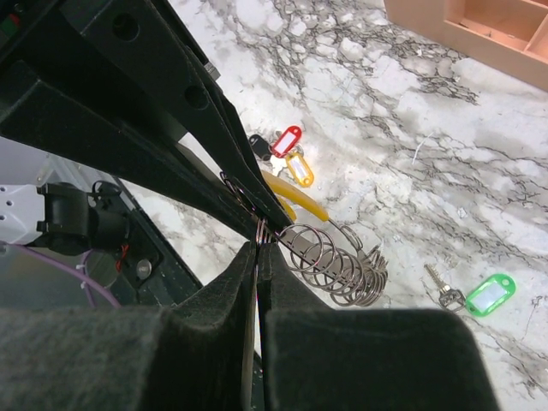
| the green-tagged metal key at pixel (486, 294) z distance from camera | 0.316 metres. |
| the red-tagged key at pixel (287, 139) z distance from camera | 0.438 metres. |
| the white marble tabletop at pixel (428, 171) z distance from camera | 0.360 metres. |
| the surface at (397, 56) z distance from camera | 0.397 metres. |
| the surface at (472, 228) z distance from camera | 0.332 metres. |
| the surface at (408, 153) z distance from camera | 0.373 metres. |
